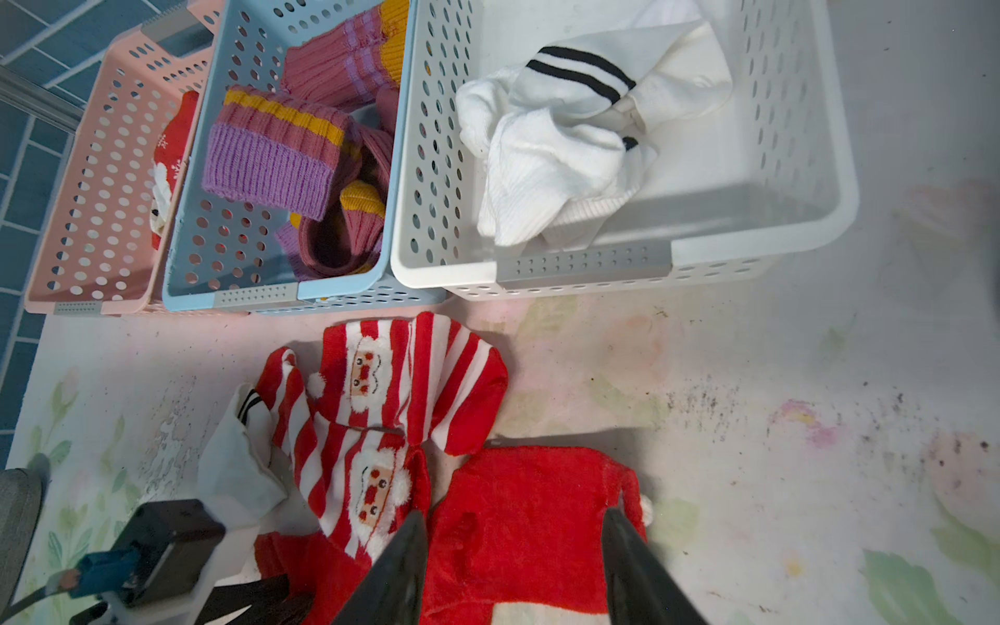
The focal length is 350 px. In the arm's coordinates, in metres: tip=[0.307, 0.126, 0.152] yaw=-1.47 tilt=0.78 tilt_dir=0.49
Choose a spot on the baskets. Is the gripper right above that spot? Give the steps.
Baskets: pixel (719, 172)
Going straight down, the gripper lands at: (581, 468)
Error right in the image ≈ 0.095 m
Error up in the image ≈ 0.173 m
Image right, in the arm's axes = (cos(yaw), sin(yaw)) = (cos(-1.47), sin(-1.47)) = (0.101, -0.995)
Image up, in the arm's axes = (-sin(yaw), cos(yaw)) = (0.995, 0.101)
Move = error right · image right + error up · image up = 0.095 · (0.101, -0.995) + 0.173 · (0.995, 0.101) = (0.182, -0.077) m
New position = tip + move = (0.307, 0.126) + (0.182, -0.077) = (0.489, 0.049) m
Distance to move = √(0.182² + (-0.077)²) = 0.198 m
Lined up (within 0.02 m)? 0.198 ≥ 0.02, so no
